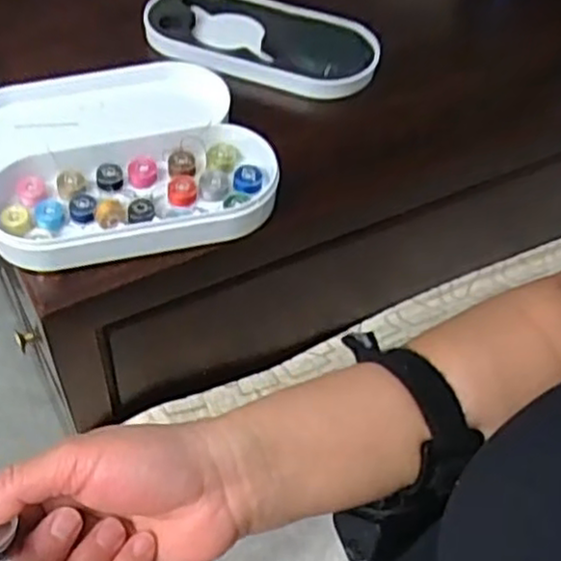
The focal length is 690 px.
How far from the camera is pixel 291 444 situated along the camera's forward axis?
0.304m

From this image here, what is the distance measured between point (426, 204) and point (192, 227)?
0.647ft

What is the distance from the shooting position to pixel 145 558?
28.2 centimetres

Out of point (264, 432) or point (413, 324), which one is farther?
point (413, 324)

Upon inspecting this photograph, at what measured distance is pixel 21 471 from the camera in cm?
26.8

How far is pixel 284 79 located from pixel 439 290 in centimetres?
23.1

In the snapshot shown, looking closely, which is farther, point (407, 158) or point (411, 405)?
point (407, 158)

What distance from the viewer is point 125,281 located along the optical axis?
443 mm

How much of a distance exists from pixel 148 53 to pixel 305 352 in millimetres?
274

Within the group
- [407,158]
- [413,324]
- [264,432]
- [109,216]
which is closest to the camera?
[264,432]

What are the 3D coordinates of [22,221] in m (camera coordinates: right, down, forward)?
(-0.170, -0.038, 0.451)

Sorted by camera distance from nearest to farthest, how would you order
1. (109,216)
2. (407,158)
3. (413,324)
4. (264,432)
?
(264,432) < (109,216) < (407,158) < (413,324)

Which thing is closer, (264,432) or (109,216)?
(264,432)

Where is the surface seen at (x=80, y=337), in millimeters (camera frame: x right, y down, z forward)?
(-135, 39, 454)

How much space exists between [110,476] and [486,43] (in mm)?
501

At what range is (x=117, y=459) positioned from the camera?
0.896ft

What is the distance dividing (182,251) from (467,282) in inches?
12.39

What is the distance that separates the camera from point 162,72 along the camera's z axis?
56.0cm

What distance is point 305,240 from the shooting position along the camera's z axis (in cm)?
52.0

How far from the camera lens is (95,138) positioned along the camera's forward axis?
1.778ft

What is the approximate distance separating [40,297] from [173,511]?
0.207 meters

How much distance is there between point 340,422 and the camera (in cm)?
31.6

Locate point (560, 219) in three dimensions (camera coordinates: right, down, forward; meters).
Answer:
(0.243, -0.044, 0.697)
